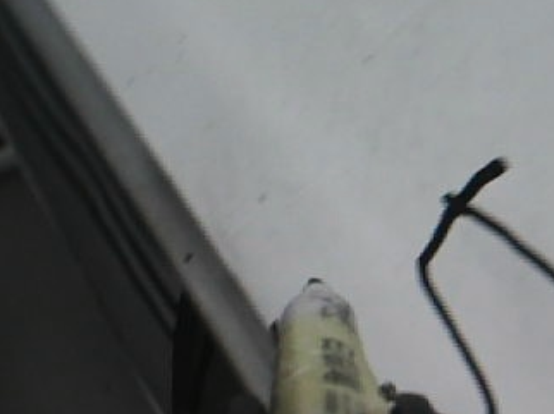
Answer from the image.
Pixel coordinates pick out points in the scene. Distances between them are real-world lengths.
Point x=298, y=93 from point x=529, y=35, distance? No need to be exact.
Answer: 0.09 m
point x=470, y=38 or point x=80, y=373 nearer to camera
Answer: Point x=470, y=38
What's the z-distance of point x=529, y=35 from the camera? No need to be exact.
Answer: 0.27 m
